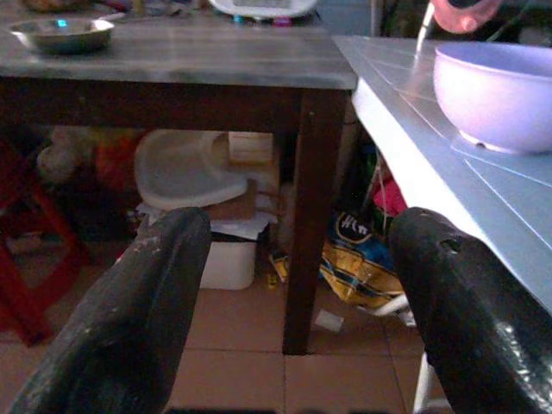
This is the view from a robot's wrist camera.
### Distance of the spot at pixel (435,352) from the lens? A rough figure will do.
7 cm

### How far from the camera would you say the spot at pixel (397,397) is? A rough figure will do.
80 cm

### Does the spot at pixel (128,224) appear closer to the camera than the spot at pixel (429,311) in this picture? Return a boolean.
false

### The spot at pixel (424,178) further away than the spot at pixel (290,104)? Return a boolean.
false

